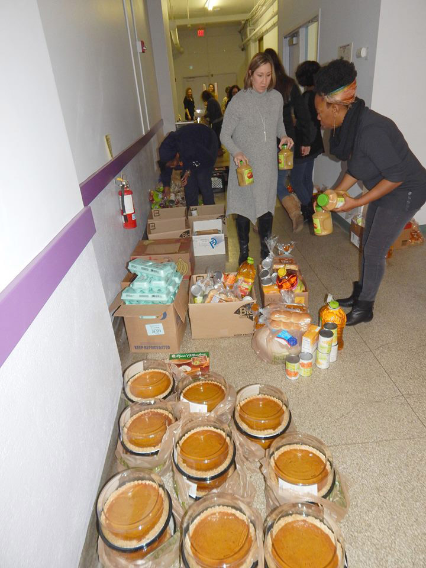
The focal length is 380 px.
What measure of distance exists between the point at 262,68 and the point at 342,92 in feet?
2.69

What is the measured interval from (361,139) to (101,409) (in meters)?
1.70

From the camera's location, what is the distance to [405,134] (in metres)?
3.32

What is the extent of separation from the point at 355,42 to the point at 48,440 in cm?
384

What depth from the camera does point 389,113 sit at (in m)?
3.21

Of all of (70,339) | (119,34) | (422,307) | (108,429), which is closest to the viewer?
(70,339)

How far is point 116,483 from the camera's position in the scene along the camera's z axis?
4.18 ft

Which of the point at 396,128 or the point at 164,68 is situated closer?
the point at 396,128

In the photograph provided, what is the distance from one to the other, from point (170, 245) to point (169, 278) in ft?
2.58

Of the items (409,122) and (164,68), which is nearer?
(409,122)

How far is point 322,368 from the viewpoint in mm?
2029

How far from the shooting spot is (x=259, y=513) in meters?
1.23

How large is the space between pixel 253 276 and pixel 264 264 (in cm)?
13

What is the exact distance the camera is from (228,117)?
2.62m

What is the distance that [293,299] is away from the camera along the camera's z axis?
2236mm

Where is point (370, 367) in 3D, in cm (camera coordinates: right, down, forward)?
(84, 44, 202)

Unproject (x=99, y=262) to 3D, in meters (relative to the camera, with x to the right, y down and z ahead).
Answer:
(-0.64, -0.12, 2.14)

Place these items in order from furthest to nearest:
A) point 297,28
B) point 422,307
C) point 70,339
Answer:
point 297,28 → point 422,307 → point 70,339

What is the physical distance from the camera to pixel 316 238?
3752 millimetres

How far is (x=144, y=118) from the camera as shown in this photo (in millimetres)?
4254

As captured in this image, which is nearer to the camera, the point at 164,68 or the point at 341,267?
the point at 341,267

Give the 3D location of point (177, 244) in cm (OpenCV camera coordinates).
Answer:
(-29, -32, 302)

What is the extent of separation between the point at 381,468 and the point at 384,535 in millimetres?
265
